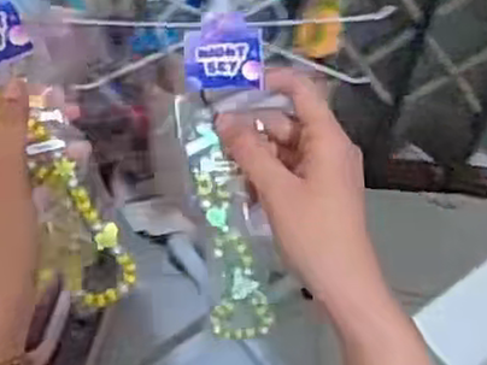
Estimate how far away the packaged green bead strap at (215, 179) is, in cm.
49.4
